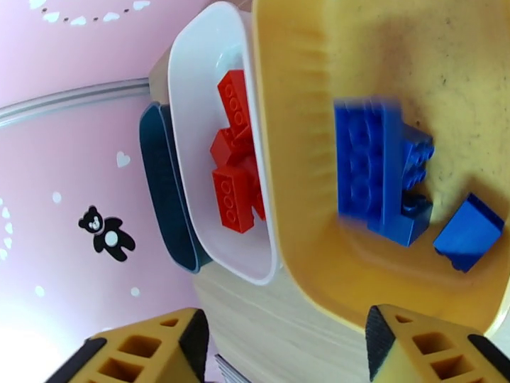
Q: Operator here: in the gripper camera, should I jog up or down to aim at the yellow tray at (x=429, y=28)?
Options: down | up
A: up
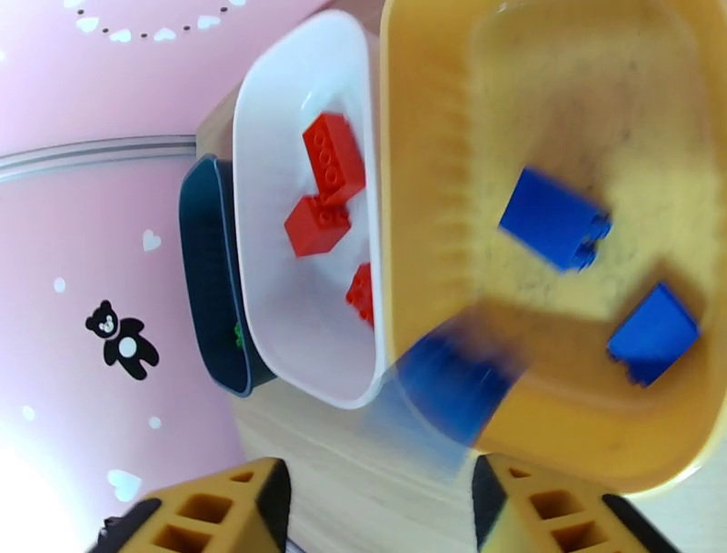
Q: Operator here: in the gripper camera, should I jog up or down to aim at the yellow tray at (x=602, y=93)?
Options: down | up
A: up
